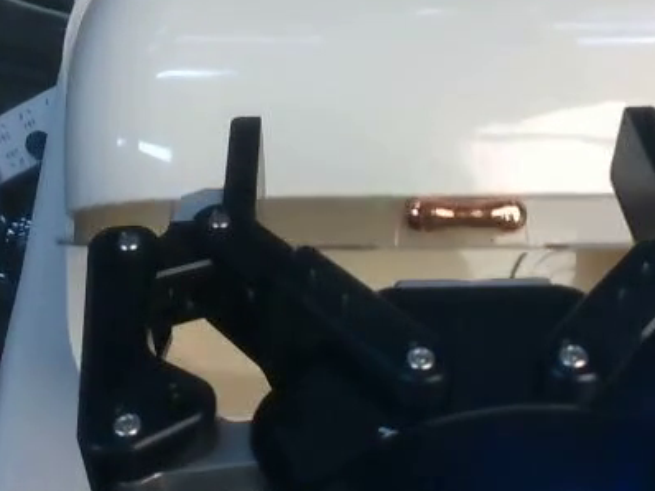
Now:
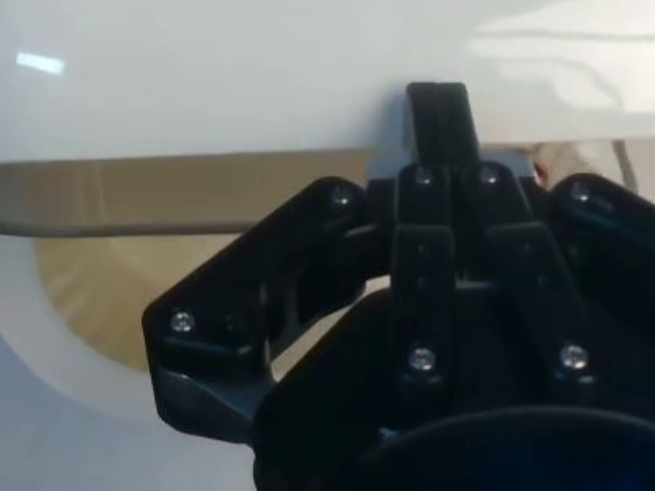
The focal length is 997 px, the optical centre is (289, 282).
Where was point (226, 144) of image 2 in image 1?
[296, 193]
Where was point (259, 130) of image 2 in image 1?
[320, 184]
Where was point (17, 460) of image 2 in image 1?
out of view
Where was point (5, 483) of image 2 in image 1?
out of view
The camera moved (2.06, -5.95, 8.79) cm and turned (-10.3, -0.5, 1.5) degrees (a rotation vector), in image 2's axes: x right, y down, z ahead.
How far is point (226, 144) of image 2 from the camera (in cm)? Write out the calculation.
Same point in image 1: (296, 193)
Lens distortion: small
Corrected for the turn = (296, 193) rotated by (10.3, 0.5, -1.5) degrees = (300, 7)
Disparity in y = 7 - 144 = -137 px
Pixels from centre = 7 - 282 = -275 px
Depth = (focal length × move down - pixels from centre × move ahead) / disparity = (997 × (-5.95) - (-275) × 8.79) / (-137) = (-5932.15 - (-2417.25)) / (-137) = -3514.9 / (-137) = 25.7 cm
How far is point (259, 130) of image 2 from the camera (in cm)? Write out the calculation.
Same point in image 1: (320, 184)
Lens distortion: small
Corrected for the turn = (320, 184) rotated by (10.3, 0.5, -1.5) degrees = (325, -3)
Disparity in y = -3 - 130 = -133 px
Pixels from centre = -3 - 282 = -285 px
Depth = (focal length × move down - pixels from centre × move ahead) / disparity = (997 × (-5.95) - (-285) × 8.79) / (-133) = (-5932.15 - (-2505.15)) / (-133) = -3427 / (-133) = 25.8 cm
